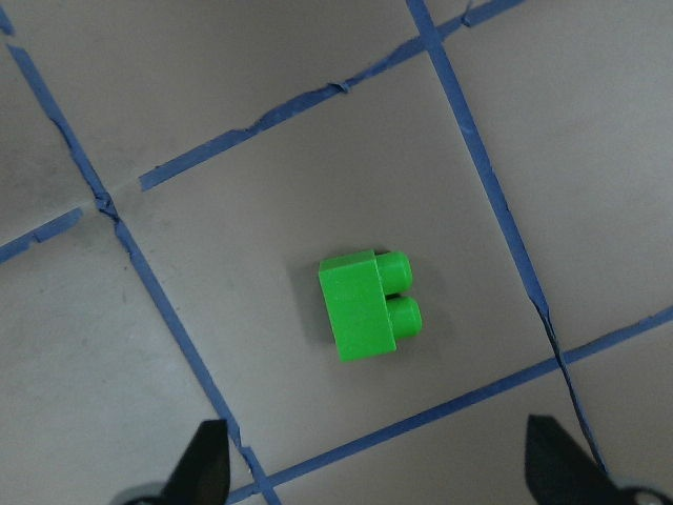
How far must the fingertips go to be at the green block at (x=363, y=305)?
0.152 m.
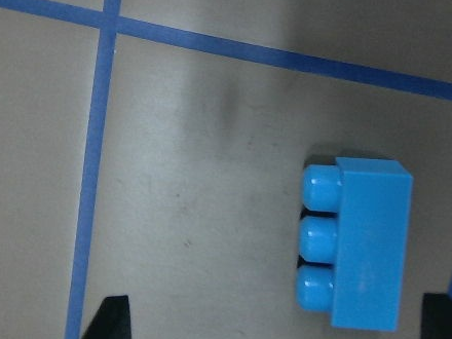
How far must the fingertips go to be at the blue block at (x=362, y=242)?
0.104 m.
